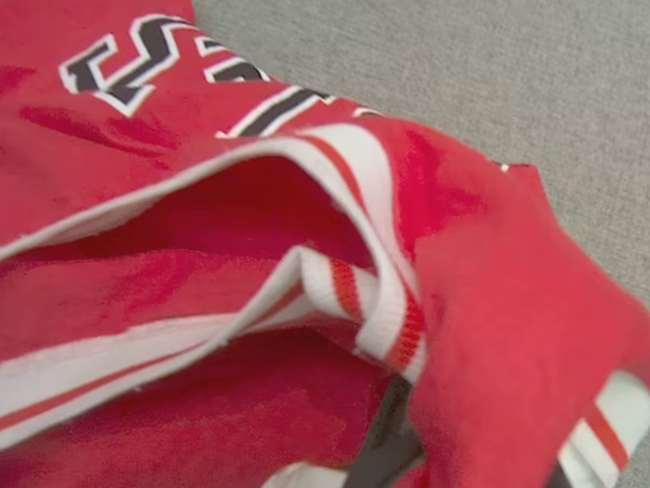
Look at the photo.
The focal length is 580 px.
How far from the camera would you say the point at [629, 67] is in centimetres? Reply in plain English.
The distance from the camera to the point at [629, 67] comes out to 24.3 centimetres.
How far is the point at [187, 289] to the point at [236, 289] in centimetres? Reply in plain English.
In the real scene, the point at [187, 289] and the point at [236, 289] are separated by 1.2 centimetres, point to point.
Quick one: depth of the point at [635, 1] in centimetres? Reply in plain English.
The distance between the lens and the point at [635, 1] is 26.3 centimetres.
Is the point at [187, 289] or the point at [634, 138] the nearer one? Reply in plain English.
In the comparison between the point at [187, 289] and the point at [634, 138], the closer to the camera is the point at [187, 289].
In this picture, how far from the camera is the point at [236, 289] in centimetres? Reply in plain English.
Along the camera's viewing axis, the point at [236, 289] is 14.2 centimetres out.
